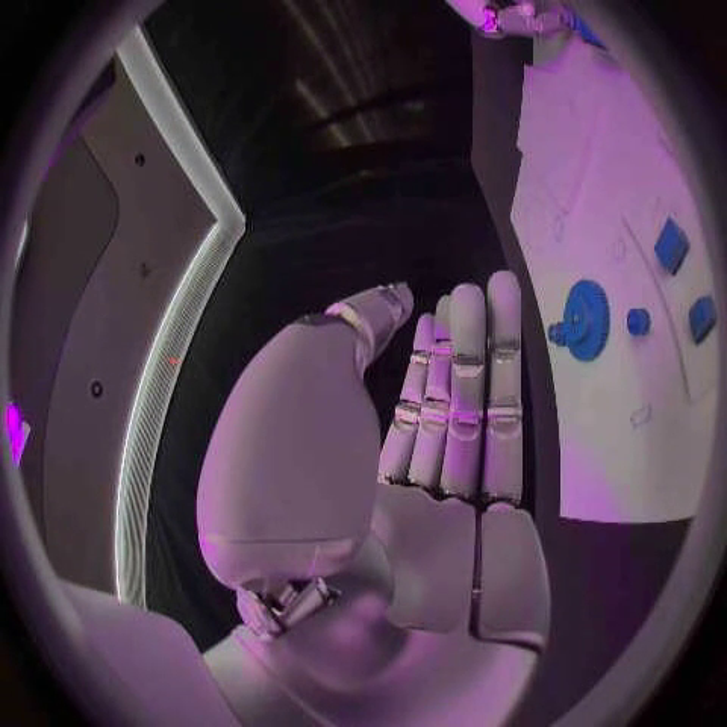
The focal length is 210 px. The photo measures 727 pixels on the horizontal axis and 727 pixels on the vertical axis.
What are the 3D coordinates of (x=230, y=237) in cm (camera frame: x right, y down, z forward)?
(-113.5, -86.2, 138.3)

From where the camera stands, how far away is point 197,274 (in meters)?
1.193

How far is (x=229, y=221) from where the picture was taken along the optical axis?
1.350 meters

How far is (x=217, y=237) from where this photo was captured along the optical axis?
1.288 m

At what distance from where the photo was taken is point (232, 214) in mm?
1359

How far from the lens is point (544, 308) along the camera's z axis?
20.2 cm

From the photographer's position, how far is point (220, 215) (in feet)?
4.184

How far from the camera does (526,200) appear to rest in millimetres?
209

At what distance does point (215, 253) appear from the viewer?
51.02 inches

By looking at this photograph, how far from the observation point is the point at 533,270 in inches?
8.65
